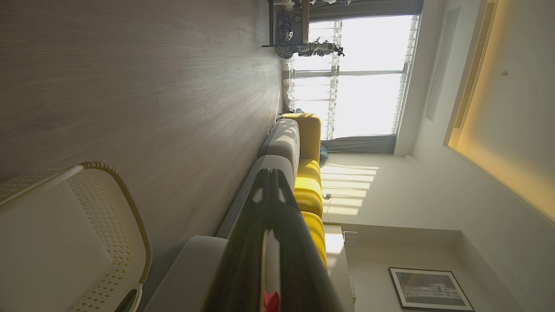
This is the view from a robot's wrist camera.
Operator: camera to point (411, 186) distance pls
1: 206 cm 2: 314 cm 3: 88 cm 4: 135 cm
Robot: 2
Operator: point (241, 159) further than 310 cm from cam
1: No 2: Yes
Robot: 1
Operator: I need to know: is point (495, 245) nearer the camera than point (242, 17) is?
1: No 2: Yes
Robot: 1
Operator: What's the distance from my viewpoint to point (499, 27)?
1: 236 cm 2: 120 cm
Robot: 1
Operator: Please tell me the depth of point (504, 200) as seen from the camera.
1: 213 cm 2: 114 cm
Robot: 1
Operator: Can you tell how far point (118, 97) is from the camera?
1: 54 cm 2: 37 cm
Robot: 1
